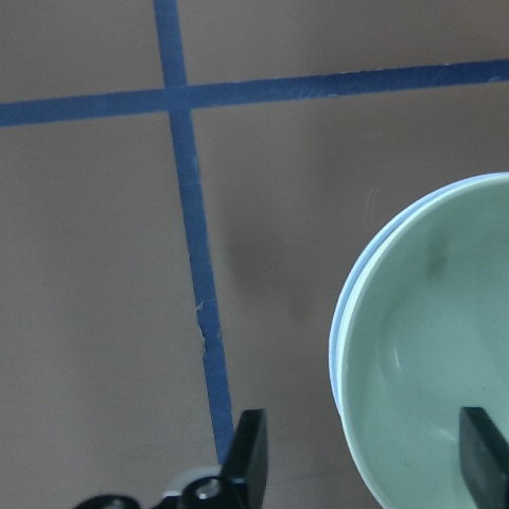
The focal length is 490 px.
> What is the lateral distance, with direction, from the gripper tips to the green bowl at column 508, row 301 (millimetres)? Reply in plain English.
74 mm to the right or so.
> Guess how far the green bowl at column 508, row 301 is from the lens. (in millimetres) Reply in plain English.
Somewhere near 233 mm.
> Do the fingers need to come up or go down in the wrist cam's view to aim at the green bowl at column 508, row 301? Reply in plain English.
Go up.
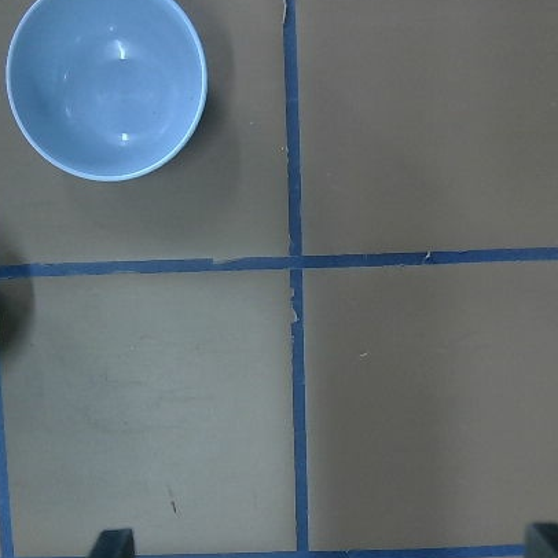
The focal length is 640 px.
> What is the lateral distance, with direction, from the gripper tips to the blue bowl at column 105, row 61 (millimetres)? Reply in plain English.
139 mm to the left or so.
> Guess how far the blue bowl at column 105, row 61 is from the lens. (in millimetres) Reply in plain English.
Somewhere near 464 mm.
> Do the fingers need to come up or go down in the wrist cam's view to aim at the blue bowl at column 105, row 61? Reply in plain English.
Go up.
